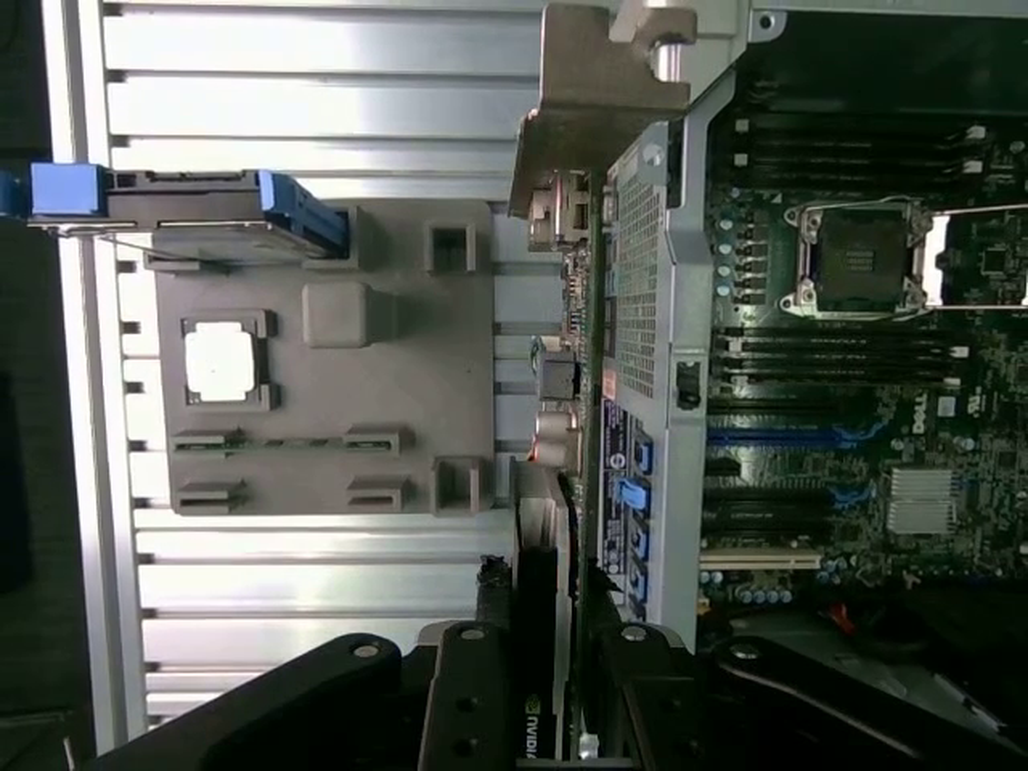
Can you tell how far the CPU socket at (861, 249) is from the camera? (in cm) Roughly 40.5 cm from the viewpoint.
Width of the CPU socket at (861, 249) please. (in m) About 0.081 m, judging by the image.
